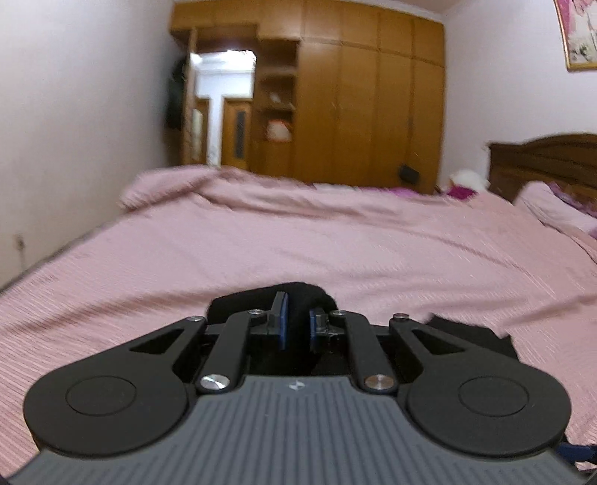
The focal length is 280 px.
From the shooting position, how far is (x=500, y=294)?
486 millimetres

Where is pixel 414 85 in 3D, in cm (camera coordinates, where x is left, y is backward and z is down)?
(-130.6, -256.4, -167.9)

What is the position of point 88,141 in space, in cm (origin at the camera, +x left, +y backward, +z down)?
(159.1, -163.3, -74.7)

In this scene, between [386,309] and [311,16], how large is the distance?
10.358 ft

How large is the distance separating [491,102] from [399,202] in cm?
176.5

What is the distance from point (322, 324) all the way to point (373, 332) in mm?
27

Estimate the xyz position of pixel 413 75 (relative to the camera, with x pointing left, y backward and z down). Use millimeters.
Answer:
(-1305, -2525, -1791)

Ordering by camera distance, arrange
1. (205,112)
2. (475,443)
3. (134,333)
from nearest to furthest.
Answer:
(475,443) → (134,333) → (205,112)

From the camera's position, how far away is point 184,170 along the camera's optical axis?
44.68 inches

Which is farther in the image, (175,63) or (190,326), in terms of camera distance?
(175,63)

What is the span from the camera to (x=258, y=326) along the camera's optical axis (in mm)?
100

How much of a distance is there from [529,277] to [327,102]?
8.658 ft

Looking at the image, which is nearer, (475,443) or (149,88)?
(475,443)

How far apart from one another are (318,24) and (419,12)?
1254 millimetres

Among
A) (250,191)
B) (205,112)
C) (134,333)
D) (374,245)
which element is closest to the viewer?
(134,333)

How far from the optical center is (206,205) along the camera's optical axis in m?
1.01

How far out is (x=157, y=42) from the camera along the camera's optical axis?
2154 mm

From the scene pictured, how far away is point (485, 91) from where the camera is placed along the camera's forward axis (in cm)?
187.5

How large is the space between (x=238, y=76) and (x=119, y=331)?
12.306 feet

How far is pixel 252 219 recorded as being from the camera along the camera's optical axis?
3.031 ft

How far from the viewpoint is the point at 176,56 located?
2632mm

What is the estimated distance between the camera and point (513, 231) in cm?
95.0

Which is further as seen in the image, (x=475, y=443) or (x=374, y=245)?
(x=374, y=245)
